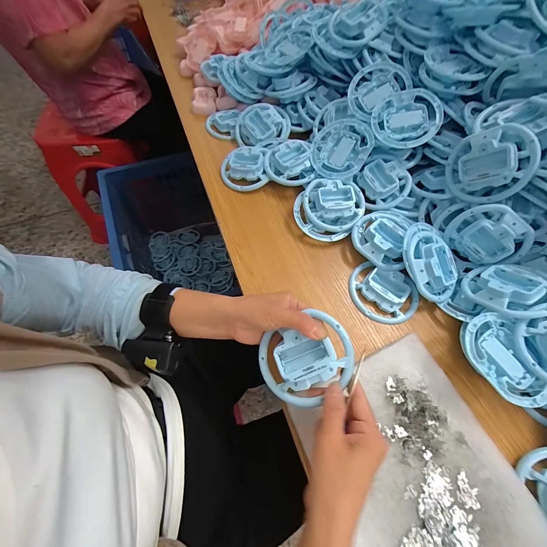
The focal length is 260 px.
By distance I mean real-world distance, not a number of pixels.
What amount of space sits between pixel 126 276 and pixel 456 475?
17.35 inches

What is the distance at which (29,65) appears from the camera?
0.700 meters

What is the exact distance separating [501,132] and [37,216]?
168.2 cm

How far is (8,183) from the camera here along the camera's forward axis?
1.358 metres

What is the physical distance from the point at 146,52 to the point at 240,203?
1.463 m

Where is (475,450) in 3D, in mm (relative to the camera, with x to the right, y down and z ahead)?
(233, 205, 301)

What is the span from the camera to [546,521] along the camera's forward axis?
10.67 inches

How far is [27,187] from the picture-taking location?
4.417 ft

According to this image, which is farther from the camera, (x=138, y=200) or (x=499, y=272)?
(x=138, y=200)

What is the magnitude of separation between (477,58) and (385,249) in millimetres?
353

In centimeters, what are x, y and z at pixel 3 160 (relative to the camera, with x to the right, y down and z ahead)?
(-148.2, -61.9, 143.1)

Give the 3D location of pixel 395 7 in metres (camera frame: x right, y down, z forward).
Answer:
(0.278, -0.607, 0.595)

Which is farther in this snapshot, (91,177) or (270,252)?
(91,177)

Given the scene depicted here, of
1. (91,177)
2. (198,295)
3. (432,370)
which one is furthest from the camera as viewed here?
(91,177)

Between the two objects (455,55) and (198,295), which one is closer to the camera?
(198,295)

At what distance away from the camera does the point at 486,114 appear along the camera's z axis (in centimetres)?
38.5

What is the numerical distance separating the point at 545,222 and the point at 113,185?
1.069m

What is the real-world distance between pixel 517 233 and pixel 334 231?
0.247 metres

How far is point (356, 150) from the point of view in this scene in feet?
1.479

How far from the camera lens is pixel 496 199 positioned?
0.374 m

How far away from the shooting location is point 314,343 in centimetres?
28.9

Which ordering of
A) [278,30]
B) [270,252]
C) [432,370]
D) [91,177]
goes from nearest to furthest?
[432,370] < [270,252] < [278,30] < [91,177]

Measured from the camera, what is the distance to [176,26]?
2.852 ft
